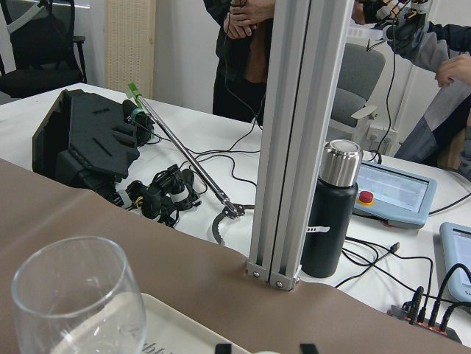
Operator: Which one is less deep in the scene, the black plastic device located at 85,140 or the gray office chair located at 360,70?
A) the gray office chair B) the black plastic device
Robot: B)
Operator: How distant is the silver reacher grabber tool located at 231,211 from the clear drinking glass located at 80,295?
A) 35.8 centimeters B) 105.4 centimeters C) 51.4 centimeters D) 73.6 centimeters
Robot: C)
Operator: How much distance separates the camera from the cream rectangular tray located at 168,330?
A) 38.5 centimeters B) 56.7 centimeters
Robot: A)
